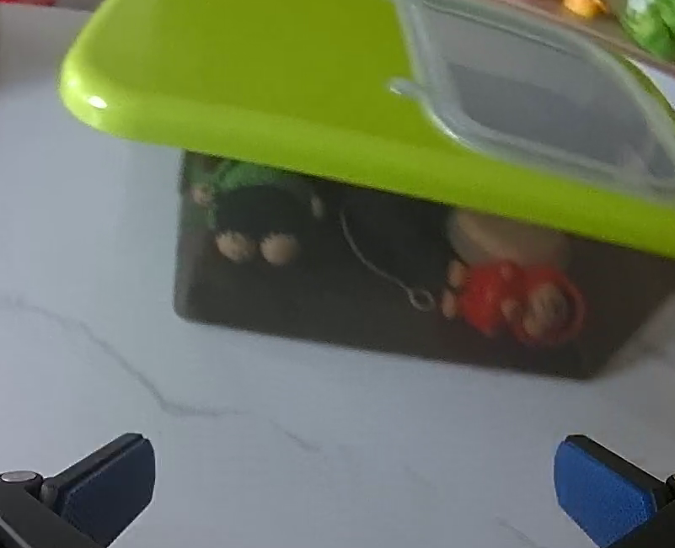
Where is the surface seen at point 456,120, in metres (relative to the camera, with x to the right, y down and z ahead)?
(0.051, -0.067, 0.266)

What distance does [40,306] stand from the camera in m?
0.317

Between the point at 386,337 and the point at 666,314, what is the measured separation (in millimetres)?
277

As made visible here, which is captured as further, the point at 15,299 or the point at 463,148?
the point at 15,299

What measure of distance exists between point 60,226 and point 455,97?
0.245m

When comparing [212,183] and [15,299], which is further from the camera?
[15,299]

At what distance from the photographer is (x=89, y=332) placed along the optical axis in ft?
1.034

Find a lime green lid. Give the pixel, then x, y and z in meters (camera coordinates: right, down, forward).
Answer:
(250, 60), at (-0.038, -0.094, 0.265)

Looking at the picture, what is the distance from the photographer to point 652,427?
0.378 metres

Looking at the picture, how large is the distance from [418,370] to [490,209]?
132 millimetres

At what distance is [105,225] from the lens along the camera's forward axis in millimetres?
374

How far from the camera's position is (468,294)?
318mm

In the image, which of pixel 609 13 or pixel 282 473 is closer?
pixel 282 473

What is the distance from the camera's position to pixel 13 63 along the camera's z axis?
1.554ft

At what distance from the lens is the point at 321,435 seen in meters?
0.313

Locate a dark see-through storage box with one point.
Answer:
(402, 295)

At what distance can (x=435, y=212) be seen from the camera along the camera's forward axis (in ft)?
0.895

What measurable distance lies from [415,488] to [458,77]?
20.6cm

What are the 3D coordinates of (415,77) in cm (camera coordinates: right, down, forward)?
(3.7, -9.4, 29.1)
